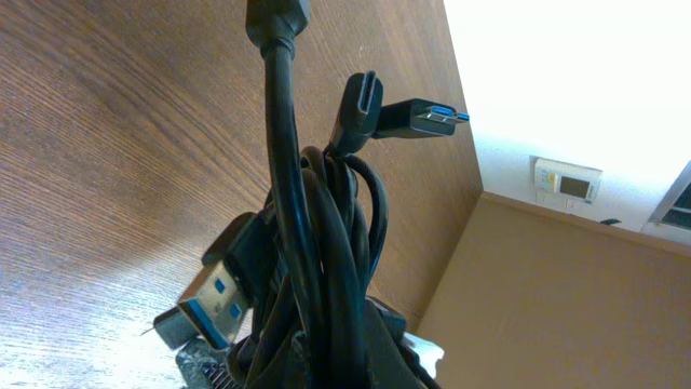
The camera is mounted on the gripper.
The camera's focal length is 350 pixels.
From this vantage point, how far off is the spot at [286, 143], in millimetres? 93 millimetres
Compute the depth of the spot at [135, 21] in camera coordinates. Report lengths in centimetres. 23.1 centimetres
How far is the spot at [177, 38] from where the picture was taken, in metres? 0.255 metres
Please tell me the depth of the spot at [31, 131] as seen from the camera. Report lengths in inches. 8.2 inches
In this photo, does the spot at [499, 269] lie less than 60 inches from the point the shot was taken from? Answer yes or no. yes
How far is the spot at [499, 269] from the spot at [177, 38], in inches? 34.5 inches
